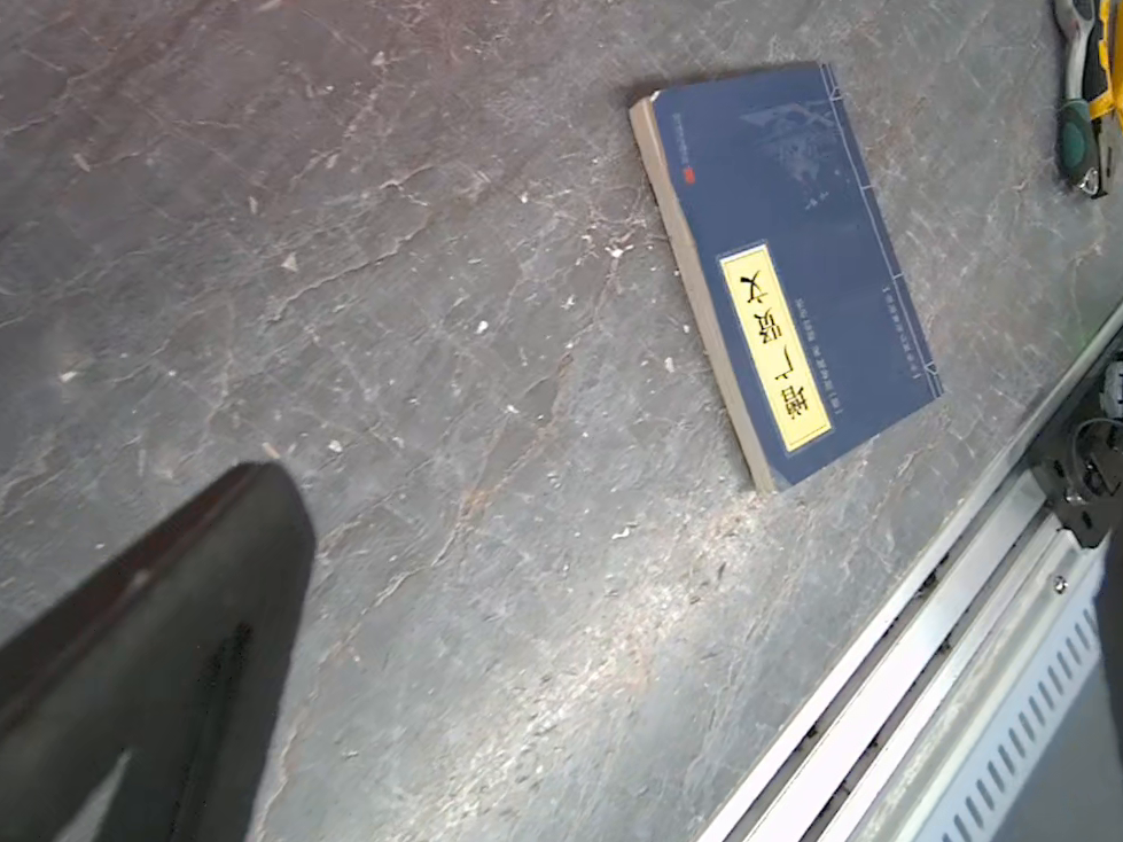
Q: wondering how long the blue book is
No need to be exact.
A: It's about 17 cm long.
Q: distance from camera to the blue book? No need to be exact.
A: Approximately 36 cm.
